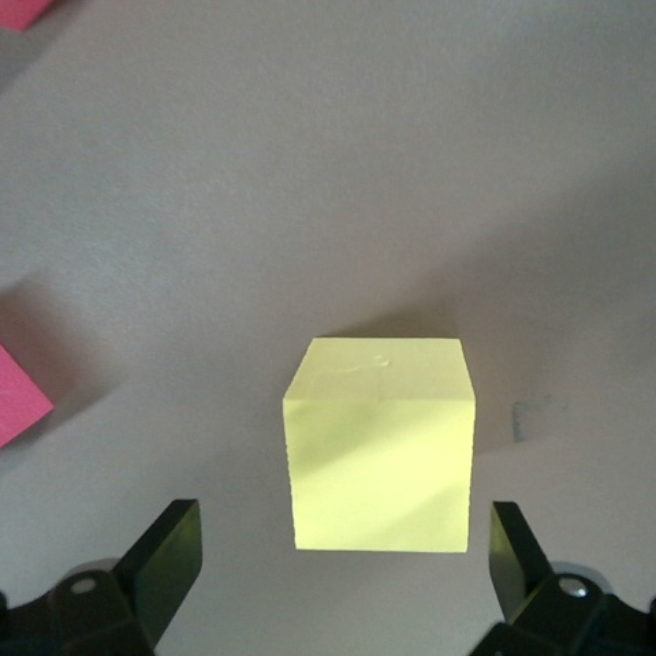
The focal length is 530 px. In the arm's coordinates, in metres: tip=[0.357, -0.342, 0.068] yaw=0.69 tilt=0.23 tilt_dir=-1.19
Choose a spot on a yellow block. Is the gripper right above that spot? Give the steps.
Yellow block: pixel (379, 446)
Spot straight below the gripper: (351, 498)
Gap right in the image ≈ 0.010 m
Gap up in the image ≈ 0.020 m
Image right, in the arm's axes = (cos(yaw), sin(yaw)) = (cos(0.69), sin(0.69)) = (0.771, 0.637)
Image up, in the arm's axes = (-sin(yaw), cos(yaw)) = (-0.637, 0.771)
Move = gap right · image right + gap up · image up = 0.010 · (0.771, 0.637) + 0.020 · (-0.637, 0.771) = (-0.005, 0.022) m
New position = tip + move = (0.357, -0.342) + (-0.005, 0.022) = (0.352, -0.320) m
Length of the move = √((-0.005)² + 0.022²) = 0.023 m
Lined up (within 0.02 m)? 0.023 ≥ 0.02, so no
